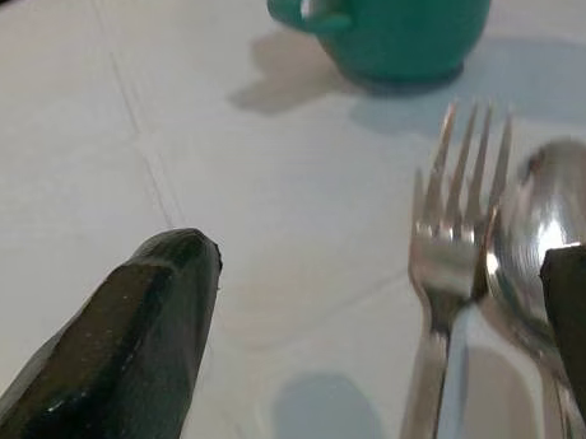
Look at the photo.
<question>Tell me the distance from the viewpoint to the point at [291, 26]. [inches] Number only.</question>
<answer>7.3</answer>
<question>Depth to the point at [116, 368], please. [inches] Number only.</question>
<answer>2.5</answer>
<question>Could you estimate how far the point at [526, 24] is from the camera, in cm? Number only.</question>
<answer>26.9</answer>
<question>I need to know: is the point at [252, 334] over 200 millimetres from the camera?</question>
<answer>no</answer>
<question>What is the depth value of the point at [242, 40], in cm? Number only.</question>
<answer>26.5</answer>
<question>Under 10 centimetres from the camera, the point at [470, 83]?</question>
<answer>no</answer>
